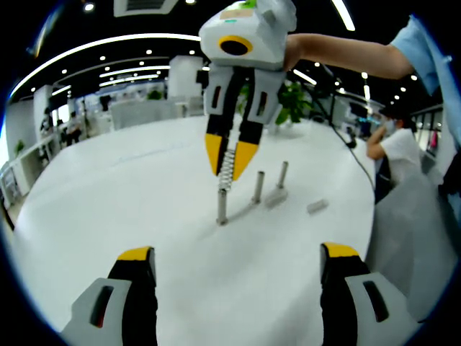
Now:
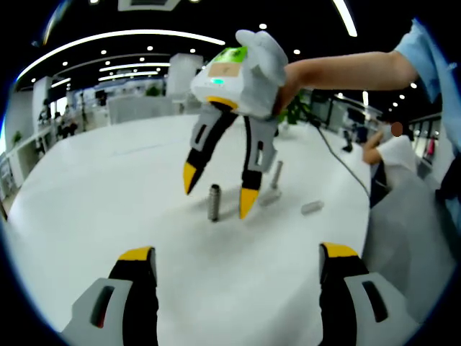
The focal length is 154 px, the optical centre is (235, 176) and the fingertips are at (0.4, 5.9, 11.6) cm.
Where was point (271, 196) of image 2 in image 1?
[277, 197]
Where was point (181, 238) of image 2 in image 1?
[188, 242]
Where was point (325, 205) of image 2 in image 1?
[331, 203]
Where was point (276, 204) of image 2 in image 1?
[282, 204]
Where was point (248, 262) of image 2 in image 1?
[254, 263]
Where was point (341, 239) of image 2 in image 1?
[344, 239]
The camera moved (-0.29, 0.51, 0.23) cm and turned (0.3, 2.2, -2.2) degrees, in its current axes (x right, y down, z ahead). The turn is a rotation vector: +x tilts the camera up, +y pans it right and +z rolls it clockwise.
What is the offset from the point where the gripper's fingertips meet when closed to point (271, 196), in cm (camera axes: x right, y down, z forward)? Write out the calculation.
In image 1: (277, 197)
Lens distortion: small
Without the rotation = (277, 197) rotated by (-0.3, -2.2, 2.2) degrees = (270, 199)
Disparity in y = 199 - 196 = 3 px, too small to triangulate
Depth by eye ≈ 28.2 cm
Right of the camera = (x - centre x) × depth / focal length = (271 - 235) × 28.2 / 154 = 6.6 cm
Down from the camera = (y - centre y) × depth / focal length = (196 - 176) × 28.2 / 154 = 3.7 cm
From the fingertips = (right, down, depth) - fingertips = (6.6, 3.7, 28.2) - (0.4, 5.9, 11.6) = (6.2, -2.2, 16.6) cm
If I closed now, would that point be between the fingertips? no
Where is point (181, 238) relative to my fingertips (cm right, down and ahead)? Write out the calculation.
In image 1: (188, 242)
Lens distortion: small
Without the rotation = (188, 242) rotated by (-0.3, -2.2, 2.2) degrees = (179, 242)
Disparity in y = 242 - 238 = 4 px, too small to triangulate
Depth by eye ≈ 17.6 cm
Right of the camera ≈ -6.9 cm
Down from the camera ≈ 8.0 cm
From the fingertips = (right, down, depth) - fingertips = (-6.9, 8.0, 17.6) - (0.4, 5.9, 11.6) = (-7.3, 2.1, 6.0) cm
If I closed now, would that point be between the fingertips? no
